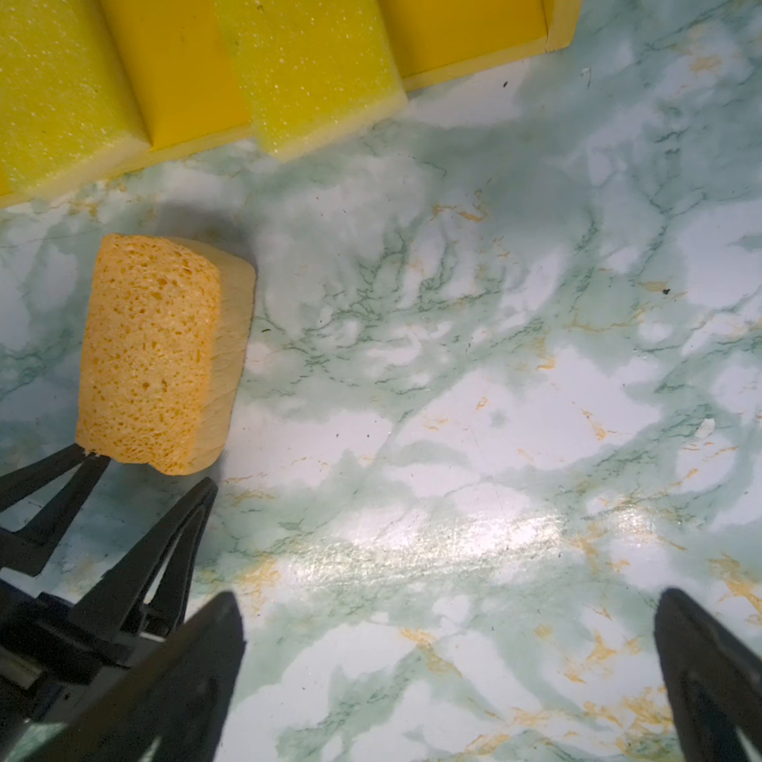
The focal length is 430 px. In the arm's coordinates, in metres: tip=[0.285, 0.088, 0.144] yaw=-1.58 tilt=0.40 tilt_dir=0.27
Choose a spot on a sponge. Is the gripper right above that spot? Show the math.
Sponge: at (169, 310)
Where the gripper would land: (465, 452)
Gap right in the picture ~ -0.147 m
Gap up in the picture ~ 0.070 m
Picture right, in the arm's axes = (cos(yaw), sin(yaw)) = (cos(-1.58), sin(-1.58)) = (-0.009, -1.000)
Picture up, in the arm's axes = (-sin(yaw), cos(yaw)) = (1.000, -0.009)
Move = gap right * picture right + gap up * picture up = -0.147 * (-0.009, -1.000) + 0.070 * (1.000, -0.009) = (0.071, 0.146) m
Target = tip + move = (0.285, 0.088) + (0.071, 0.146) = (0.356, 0.234) m
Distance to move = sqrt(0.071**2 + 0.146**2) = 0.162 m
Lined up (within 0.02 m)? 0.162 >= 0.02, so no
